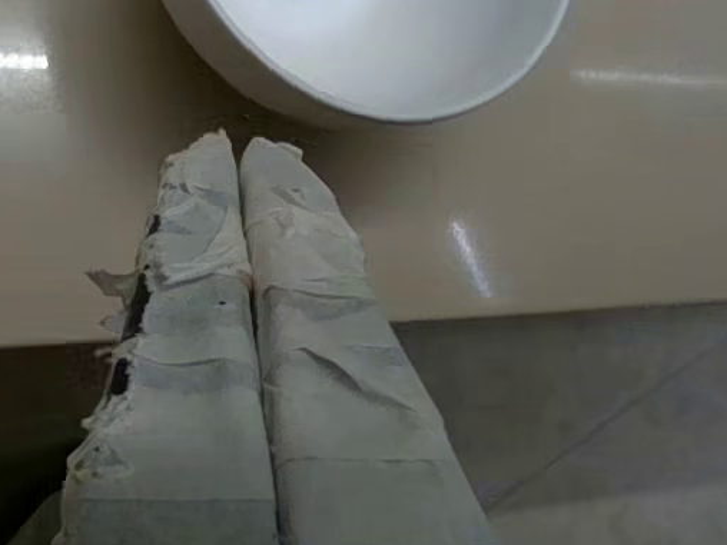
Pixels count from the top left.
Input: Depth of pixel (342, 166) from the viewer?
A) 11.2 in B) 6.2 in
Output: A
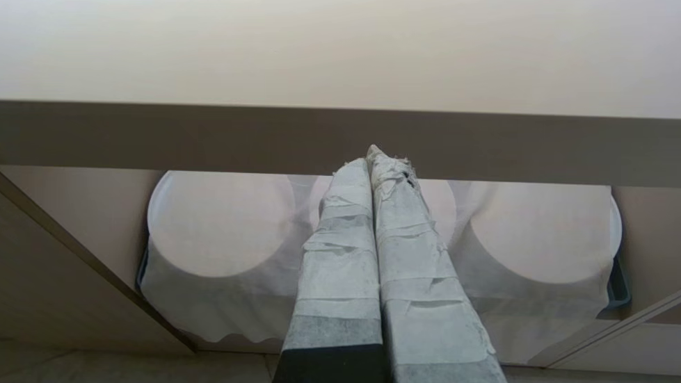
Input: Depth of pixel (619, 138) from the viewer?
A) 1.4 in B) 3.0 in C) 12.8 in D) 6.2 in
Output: C
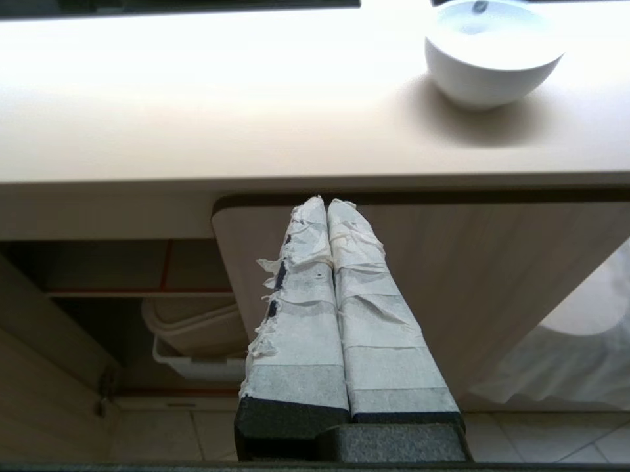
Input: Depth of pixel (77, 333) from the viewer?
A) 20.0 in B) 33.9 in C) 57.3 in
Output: B
